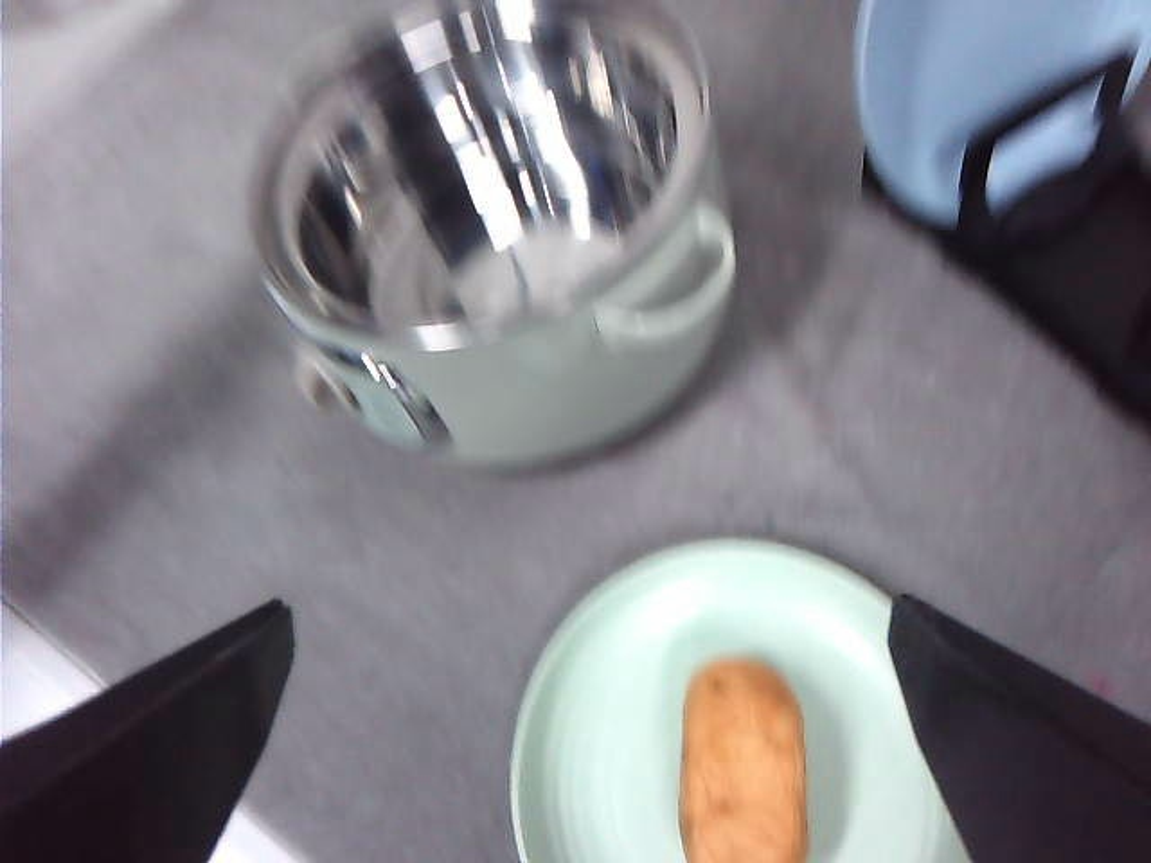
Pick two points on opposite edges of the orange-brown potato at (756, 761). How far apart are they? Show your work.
True size ≈ 4.6 cm
Endpoints: (684, 761), (803, 761)
Apparent size = 803 − 684 = 119 px
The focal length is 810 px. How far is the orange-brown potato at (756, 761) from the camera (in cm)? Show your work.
Depth = focal length × true size ÷ apparent size = 810 × 4.6 ÷ 119 = 31.3 cm
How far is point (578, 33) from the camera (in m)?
0.447
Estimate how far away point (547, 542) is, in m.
0.446
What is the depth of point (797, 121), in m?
0.560
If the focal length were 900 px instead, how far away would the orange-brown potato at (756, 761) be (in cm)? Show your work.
Depth = focal length × true size ÷ apparent size = 900 × 4.6 ÷ 119 = 34.8 cm
